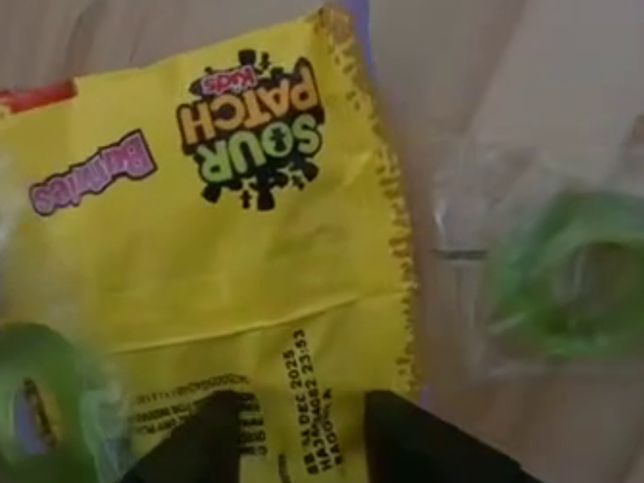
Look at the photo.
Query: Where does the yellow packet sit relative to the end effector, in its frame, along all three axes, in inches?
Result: 0.5 in left, 1.3 in up and 0.0 in back, gripper frame.
